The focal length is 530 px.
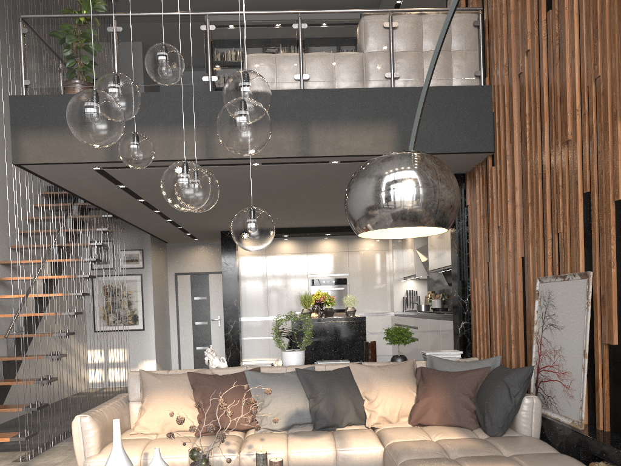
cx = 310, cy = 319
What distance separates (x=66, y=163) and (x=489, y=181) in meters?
3.86

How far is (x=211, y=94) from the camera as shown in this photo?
15.5ft

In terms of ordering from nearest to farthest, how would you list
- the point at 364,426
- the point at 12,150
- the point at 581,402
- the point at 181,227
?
the point at 581,402 < the point at 364,426 < the point at 12,150 < the point at 181,227

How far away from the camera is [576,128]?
345cm

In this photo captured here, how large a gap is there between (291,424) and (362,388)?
2.07ft

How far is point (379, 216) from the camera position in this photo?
138 centimetres

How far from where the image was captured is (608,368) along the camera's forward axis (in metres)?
3.27

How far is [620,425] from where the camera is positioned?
10.4 ft

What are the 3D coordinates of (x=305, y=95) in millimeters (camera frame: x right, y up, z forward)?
(-46, 2009, 4766)

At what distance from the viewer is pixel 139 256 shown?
30.4 feet

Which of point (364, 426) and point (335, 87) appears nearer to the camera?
point (364, 426)

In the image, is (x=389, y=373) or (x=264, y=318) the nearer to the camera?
(x=389, y=373)

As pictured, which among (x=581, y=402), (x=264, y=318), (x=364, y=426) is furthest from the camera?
(x=264, y=318)

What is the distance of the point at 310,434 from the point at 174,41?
12.1 feet

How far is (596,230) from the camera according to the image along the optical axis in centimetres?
329

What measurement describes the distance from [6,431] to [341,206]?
16.3 feet

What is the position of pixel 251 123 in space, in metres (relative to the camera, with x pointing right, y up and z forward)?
(-0.24, 0.81, 2.19)

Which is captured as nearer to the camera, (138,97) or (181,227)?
(138,97)

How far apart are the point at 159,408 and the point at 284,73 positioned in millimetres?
3160

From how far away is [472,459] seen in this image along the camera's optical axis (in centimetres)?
304

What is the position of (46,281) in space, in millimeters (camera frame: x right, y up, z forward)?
(-3215, 466, 6477)

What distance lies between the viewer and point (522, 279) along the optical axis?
14.4 ft

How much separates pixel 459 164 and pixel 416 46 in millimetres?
1152
